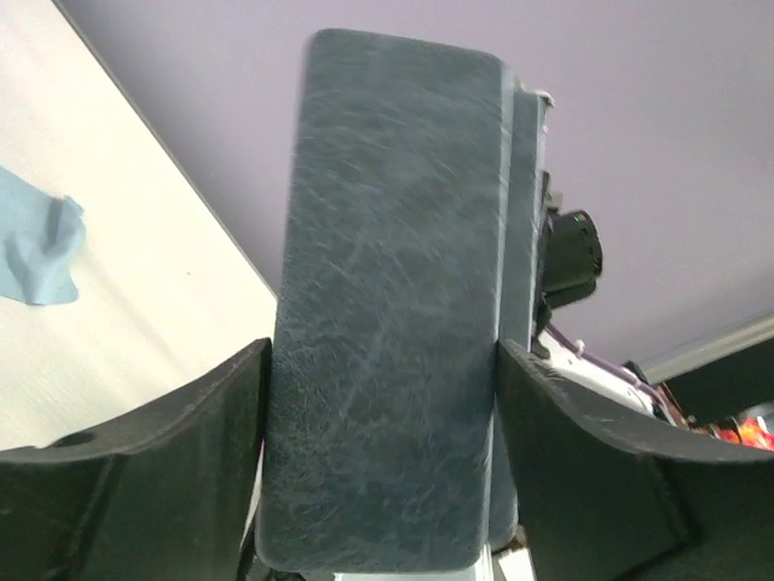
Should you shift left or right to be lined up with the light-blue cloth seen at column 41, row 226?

left

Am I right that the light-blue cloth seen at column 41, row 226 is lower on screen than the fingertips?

no

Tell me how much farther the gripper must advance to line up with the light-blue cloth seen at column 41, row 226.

around 233 millimetres

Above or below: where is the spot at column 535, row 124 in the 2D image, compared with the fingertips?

above

